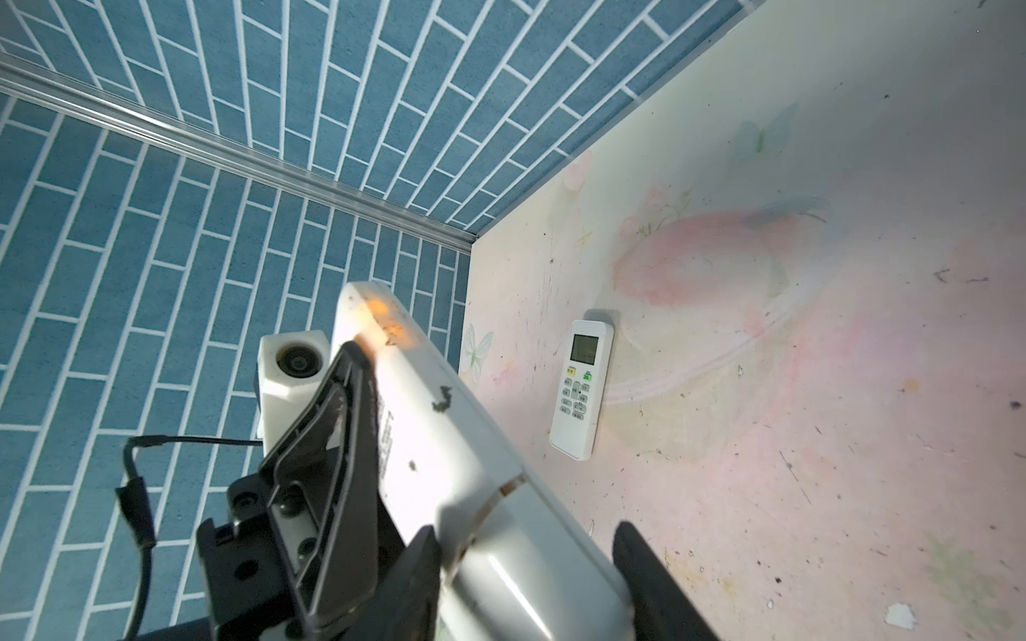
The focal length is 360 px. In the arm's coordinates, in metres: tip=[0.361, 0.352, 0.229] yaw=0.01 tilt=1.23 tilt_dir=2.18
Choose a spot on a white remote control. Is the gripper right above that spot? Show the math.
White remote control: at (585, 364)
Spot straight below the gripper: (518, 542)
Error right in the picture ≈ -0.167 m (measured parallel to the ground, though from here the point appears right of the landing spot)
Error up in the picture ≈ 0.136 m
Picture right, in the arm's axes = (cos(yaw), sin(yaw)) = (cos(0.01), sin(0.01)) = (1.000, 0.010)
Picture up, in the arm's axes = (-sin(yaw), cos(yaw)) = (-0.010, 1.000)
Move = error right * picture right + error up * picture up = -0.167 * (1.000, 0.010) + 0.136 * (-0.010, 1.000) = (-0.168, 0.134) m
Goal = tip + move = (0.361, 0.352) + (-0.168, 0.134) = (0.193, 0.486) m
Distance to move = sqrt((-0.168)^2 + 0.134^2) = 0.215 m
Lined up (within 0.02 m)? 0.215 >= 0.02, so no
